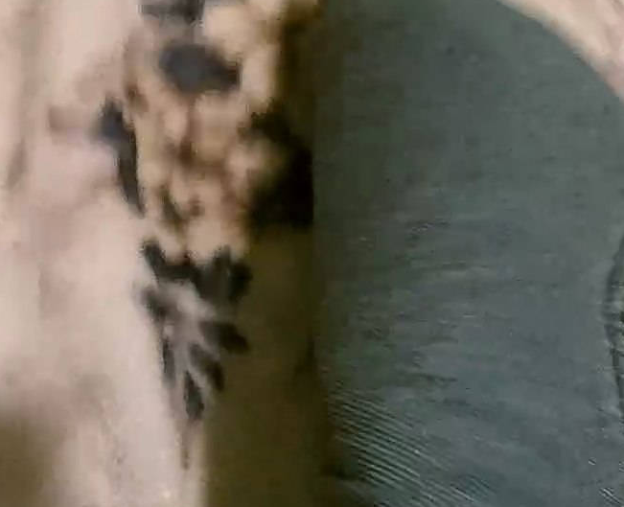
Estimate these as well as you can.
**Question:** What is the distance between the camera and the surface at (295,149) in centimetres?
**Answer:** roughly 16.2 cm

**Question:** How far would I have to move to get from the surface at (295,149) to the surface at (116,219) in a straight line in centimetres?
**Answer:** roughly 5.3 cm

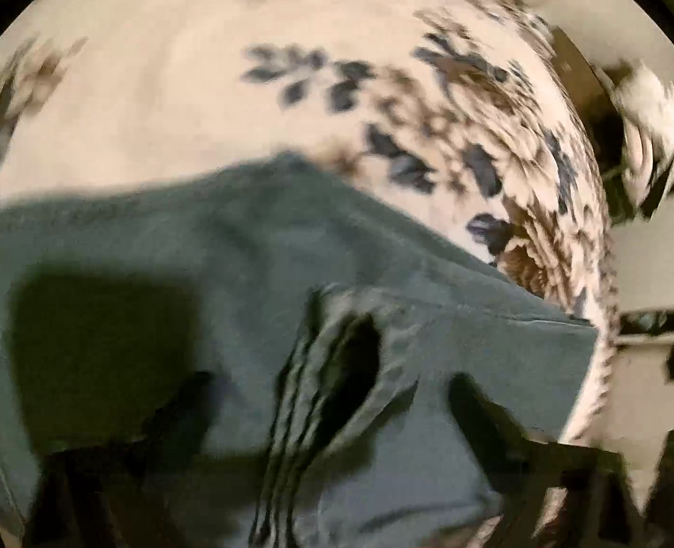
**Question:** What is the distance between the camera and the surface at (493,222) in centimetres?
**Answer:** roughly 18.1 cm

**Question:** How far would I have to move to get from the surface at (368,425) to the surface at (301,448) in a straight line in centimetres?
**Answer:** roughly 3.3 cm

